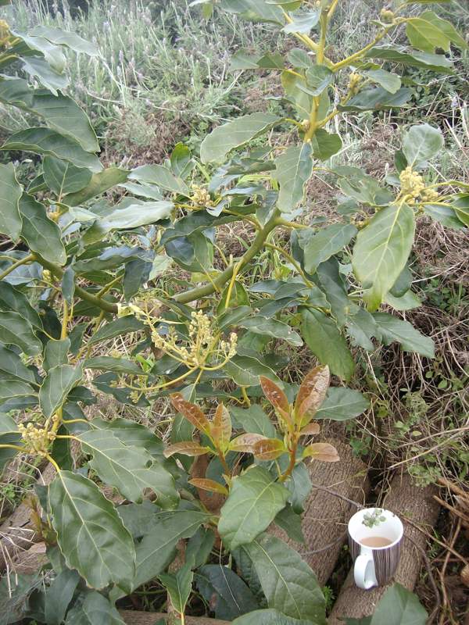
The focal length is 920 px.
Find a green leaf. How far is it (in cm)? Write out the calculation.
Pixel: (91, 532)
Opposite edges: (58, 473), (125, 590)
Size in the image = √((125 − 58)² + (590 − 473)²) = 135 px
Actual size ≈ 15.4 cm
Distance from the camera = focal length × actual size / size in the image = 920 × 15.4 / 135 = 104.9 cm
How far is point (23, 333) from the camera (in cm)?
116.7
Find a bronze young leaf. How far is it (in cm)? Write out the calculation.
Pixel: (311, 394)
Opposite edges: (298, 423), (324, 366)
Size in the image = √((324 − 298)² + (423 − 366)²) = 63 px
Actual size ≈ 7.5 cm
Distance from the camera = focal length × actual size / size in the image = 920 × 7.5 / 63 = 109.5 cm
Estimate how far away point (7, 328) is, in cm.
116.2
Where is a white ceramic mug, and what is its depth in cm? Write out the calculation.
Pixel: (374, 556)
Opposite edges: (371, 587), (377, 508)
Size in the image = √((377 − 371)² + (587 − 508)²) = 79 px
Actual size ≈ 12.0 cm
Distance from the camera = focal length × actual size / size in the image = 920 × 12.0 / 79 = 139.7 cm
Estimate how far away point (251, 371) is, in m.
1.20
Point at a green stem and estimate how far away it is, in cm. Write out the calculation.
Pixel: (230, 269)
Opposite edges: (181, 303), (279, 223)
Size in the image = √((279 − 181)² + (303 − 223)²) = 127 px
Actual size ≈ 18.0 cm
Distance from the camera = focal length × actual size / size in the image = 920 × 18.0 / 127 = 130.4 cm
